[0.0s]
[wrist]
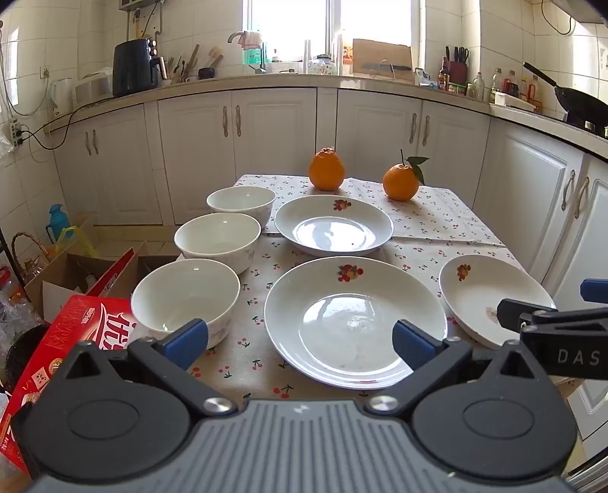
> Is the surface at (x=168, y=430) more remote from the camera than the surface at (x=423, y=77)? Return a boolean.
False
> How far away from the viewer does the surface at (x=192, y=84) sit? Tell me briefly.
Close to 101.5 centimeters.
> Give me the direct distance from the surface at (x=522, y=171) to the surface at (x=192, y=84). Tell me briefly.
Around 144.6 centimeters.
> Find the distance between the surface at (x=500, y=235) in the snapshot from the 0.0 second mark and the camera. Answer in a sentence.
The camera is 104.8 centimeters from the surface at (x=500, y=235) in the snapshot from the 0.0 second mark.
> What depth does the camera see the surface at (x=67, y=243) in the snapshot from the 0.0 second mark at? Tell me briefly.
Estimated at 97.0 centimeters.
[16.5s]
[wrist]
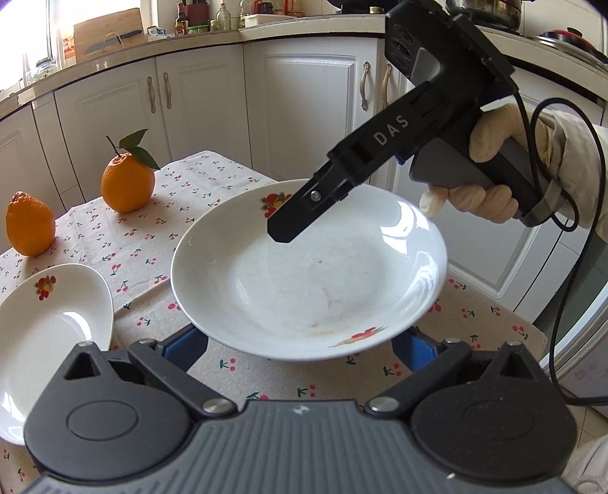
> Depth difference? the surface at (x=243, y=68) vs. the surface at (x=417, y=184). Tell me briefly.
By about 24.5 centimeters.
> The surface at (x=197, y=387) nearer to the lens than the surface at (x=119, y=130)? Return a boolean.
True
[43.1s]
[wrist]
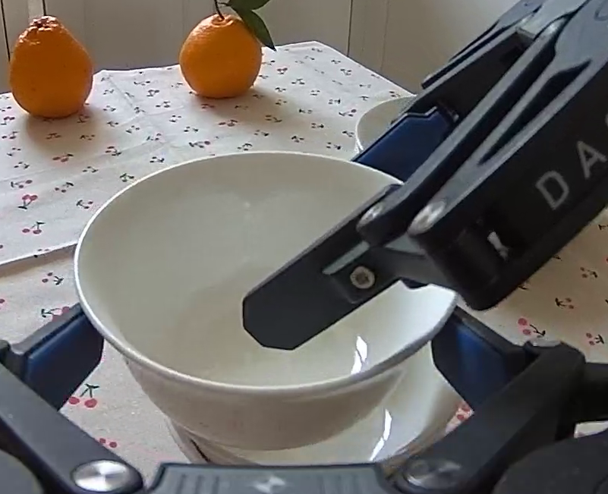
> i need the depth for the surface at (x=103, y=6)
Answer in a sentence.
I'd estimate 104.5 centimeters.
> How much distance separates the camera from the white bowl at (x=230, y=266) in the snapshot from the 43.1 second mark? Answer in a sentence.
The camera is 19.5 centimeters from the white bowl at (x=230, y=266) in the snapshot from the 43.1 second mark.
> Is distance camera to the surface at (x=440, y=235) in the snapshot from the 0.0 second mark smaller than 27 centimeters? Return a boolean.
False
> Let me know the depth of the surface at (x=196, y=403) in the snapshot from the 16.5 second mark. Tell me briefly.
Depth: 6.1 centimeters.
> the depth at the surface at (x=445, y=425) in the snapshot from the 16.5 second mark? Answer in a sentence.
It's 4.8 centimeters away.
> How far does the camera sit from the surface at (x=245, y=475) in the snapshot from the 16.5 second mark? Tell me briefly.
Approximately 3.9 centimeters.
